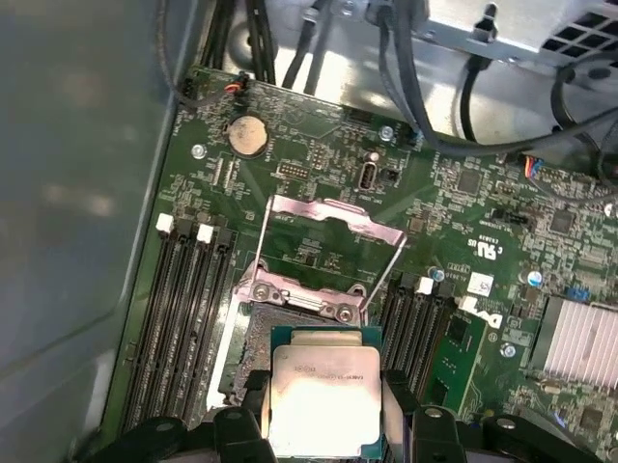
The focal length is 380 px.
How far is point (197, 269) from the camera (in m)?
0.20
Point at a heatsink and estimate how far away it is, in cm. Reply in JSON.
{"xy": [575, 349], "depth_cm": 20.6}
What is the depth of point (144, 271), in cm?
20.5
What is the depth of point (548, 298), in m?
0.22
